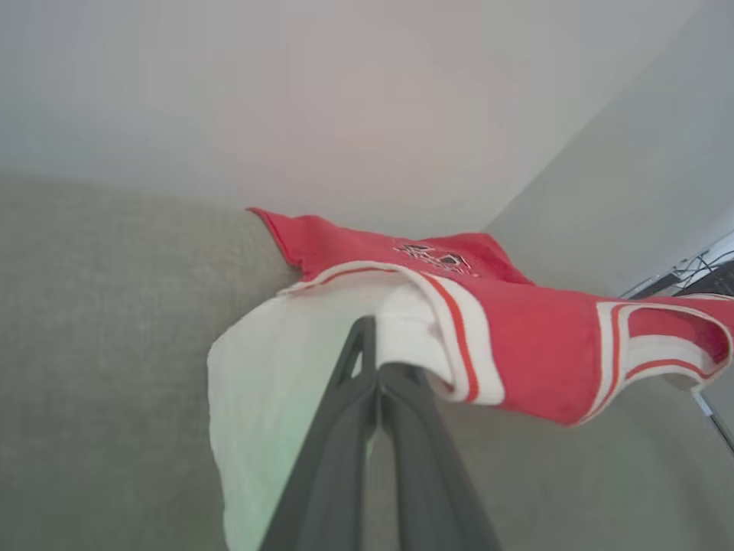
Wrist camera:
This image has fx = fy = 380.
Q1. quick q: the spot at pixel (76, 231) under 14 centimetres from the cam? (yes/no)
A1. No

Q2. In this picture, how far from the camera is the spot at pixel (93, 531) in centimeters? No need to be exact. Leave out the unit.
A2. 16

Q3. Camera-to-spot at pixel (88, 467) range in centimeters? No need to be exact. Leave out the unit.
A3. 17

